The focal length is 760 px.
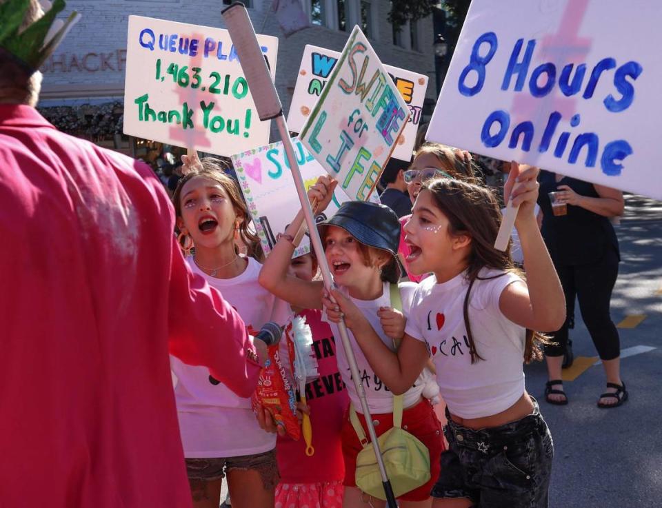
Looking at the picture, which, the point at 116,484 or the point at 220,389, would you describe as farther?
the point at 220,389

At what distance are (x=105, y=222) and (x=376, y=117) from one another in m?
1.89

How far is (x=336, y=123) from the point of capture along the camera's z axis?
2980 millimetres

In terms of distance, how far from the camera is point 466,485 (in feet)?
8.70

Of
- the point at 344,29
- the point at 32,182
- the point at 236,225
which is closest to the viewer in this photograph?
the point at 32,182

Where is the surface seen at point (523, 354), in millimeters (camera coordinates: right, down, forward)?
(718, 375, 2842)

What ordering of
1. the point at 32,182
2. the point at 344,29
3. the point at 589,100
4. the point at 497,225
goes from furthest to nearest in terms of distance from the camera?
the point at 344,29
the point at 497,225
the point at 589,100
the point at 32,182

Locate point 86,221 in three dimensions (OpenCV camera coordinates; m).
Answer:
(-0.47, -0.06, 1.47)

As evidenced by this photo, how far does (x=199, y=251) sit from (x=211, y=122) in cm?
101

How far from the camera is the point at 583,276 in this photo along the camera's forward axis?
5250 millimetres

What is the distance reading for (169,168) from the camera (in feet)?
41.4

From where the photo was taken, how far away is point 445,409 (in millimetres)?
3293

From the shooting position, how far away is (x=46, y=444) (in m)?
1.42

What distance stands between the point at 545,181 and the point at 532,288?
10.6 ft

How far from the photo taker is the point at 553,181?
17.3 ft

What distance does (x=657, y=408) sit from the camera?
16.4ft

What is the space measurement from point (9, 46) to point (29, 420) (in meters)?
0.71

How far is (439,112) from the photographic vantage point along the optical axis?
258 centimetres

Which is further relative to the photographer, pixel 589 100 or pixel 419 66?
pixel 419 66

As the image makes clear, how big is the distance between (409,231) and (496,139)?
1.76ft

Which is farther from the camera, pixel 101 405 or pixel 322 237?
pixel 322 237

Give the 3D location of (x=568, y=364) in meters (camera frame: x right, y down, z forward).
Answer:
(1.92, 0.89, 6.17)

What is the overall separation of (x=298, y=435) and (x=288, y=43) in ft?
54.6
